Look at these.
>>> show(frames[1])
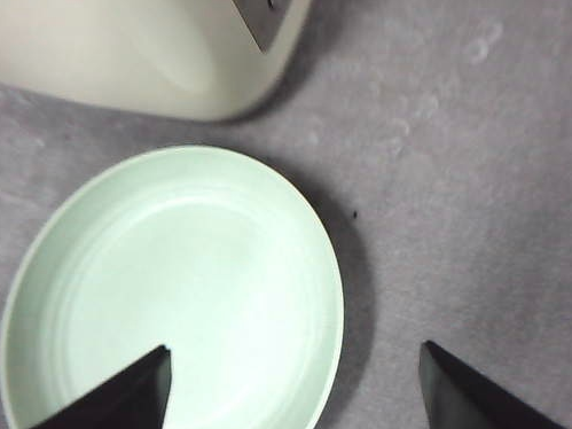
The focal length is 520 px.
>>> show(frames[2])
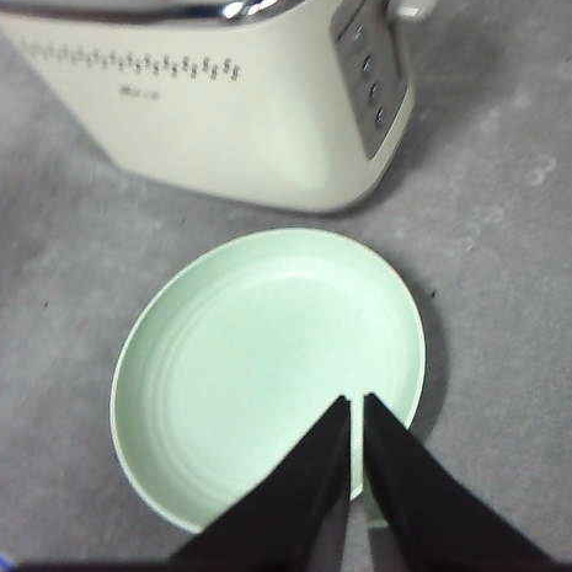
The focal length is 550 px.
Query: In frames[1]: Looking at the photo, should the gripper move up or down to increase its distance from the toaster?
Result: Down.
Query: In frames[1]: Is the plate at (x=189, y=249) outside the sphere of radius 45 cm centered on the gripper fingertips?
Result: No.
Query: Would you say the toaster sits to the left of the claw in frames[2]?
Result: Yes.
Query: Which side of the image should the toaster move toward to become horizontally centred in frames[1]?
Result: Right.
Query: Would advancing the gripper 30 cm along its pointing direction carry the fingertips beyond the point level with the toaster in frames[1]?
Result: Yes.
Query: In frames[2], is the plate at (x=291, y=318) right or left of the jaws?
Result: Left.
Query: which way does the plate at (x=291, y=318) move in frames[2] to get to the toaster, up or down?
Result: Up.
